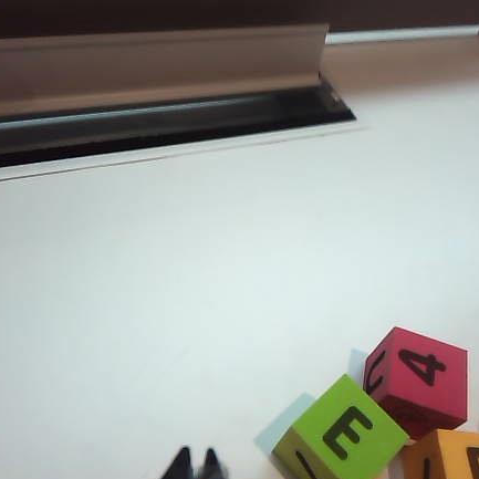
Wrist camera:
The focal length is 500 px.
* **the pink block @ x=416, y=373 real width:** 6.6 centimetres.
